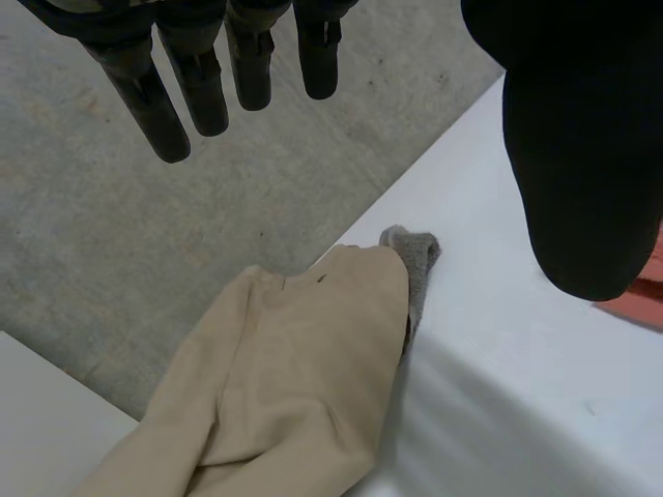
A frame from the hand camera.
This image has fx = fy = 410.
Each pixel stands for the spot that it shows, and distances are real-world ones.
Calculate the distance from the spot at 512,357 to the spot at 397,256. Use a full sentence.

The 3D distance between the spot at 512,357 and the spot at 397,256 comes to 15.7 cm.

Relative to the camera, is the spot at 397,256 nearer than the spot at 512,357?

No

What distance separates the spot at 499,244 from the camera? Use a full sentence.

The photo places the spot at 499,244 at a depth of 37.6 cm.

